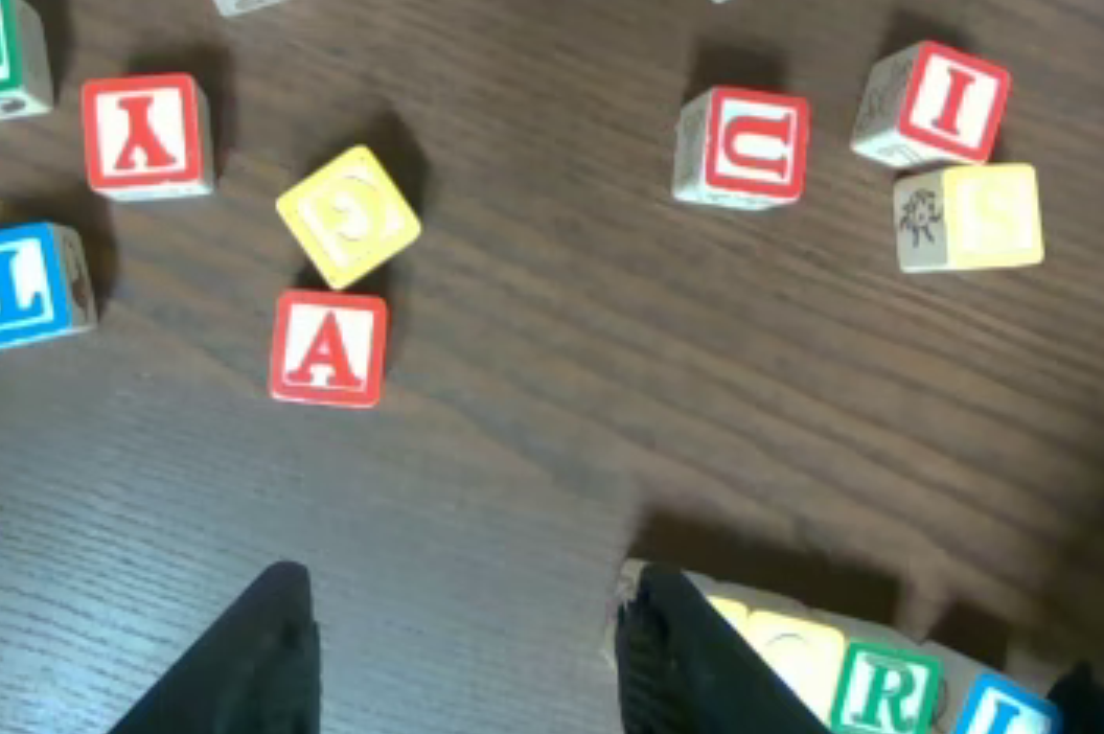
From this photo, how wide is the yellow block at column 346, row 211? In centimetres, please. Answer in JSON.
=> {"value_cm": 2.9}
